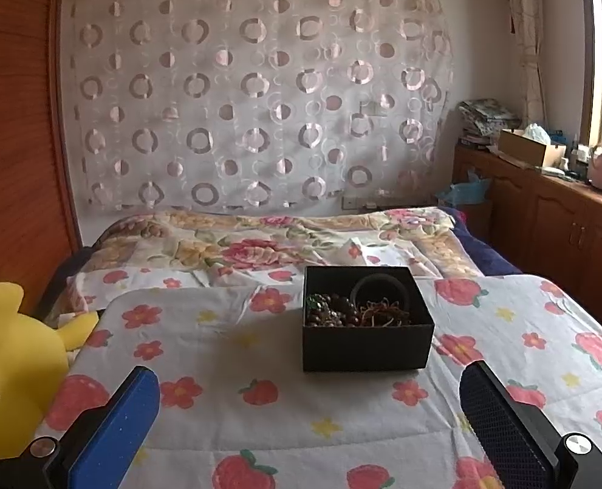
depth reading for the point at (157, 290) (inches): 20.3
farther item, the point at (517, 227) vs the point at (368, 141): point at (368, 141)
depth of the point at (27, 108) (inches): 33.7
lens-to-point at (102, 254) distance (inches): 45.8
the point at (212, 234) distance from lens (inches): 54.5
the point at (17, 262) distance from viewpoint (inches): 32.7
